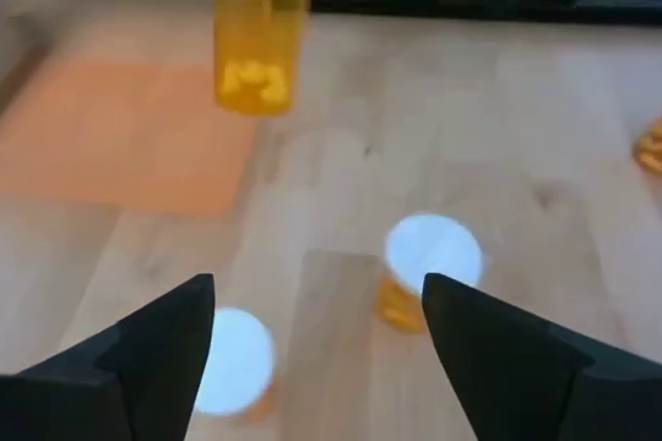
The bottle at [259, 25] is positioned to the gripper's left.
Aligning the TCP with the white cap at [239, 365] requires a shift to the left.
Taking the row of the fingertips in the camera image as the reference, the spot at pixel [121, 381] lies below it.
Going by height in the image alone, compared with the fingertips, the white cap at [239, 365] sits lower.
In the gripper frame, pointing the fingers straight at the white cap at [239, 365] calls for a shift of 3 cm left and 6 cm down.
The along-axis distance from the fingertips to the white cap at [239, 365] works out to 4 cm.
